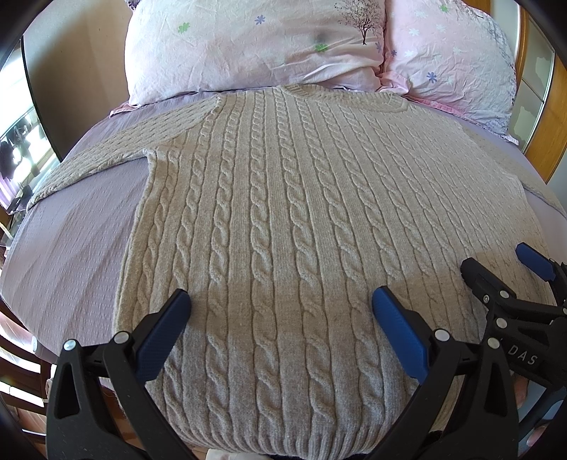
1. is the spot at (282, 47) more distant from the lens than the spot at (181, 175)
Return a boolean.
True
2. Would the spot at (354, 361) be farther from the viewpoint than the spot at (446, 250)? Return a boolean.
False
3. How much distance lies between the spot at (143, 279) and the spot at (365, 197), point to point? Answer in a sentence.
The spot at (143, 279) and the spot at (365, 197) are 0.156 m apart.
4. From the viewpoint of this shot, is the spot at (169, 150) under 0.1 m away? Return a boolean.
False
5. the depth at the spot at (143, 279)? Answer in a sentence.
The spot at (143, 279) lies at roughly 0.107 m from the camera.
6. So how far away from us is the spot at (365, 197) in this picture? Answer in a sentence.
The camera sees the spot at (365, 197) at a depth of 0.148 m.
